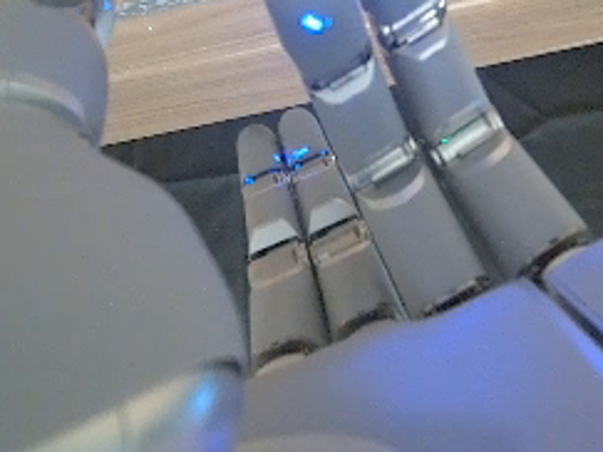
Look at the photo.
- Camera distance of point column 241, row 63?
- 42.1cm
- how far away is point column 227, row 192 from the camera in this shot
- 56.9cm
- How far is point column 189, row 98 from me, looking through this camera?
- 47.6cm
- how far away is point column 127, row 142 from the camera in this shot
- 58.6cm
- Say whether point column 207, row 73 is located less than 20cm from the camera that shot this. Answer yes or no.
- no
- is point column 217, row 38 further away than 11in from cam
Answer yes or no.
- yes
